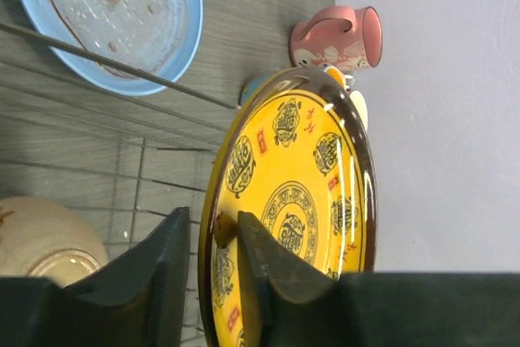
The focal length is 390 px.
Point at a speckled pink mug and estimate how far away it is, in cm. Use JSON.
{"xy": [337, 39], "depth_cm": 55.3}
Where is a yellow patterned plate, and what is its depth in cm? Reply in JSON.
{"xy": [292, 175], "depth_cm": 18.5}
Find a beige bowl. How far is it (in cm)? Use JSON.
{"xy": [23, 238], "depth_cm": 23.1}
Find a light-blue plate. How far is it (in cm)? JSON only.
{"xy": [132, 13], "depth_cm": 36.9}
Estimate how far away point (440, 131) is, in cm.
69.1
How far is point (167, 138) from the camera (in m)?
0.42
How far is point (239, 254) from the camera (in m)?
0.13
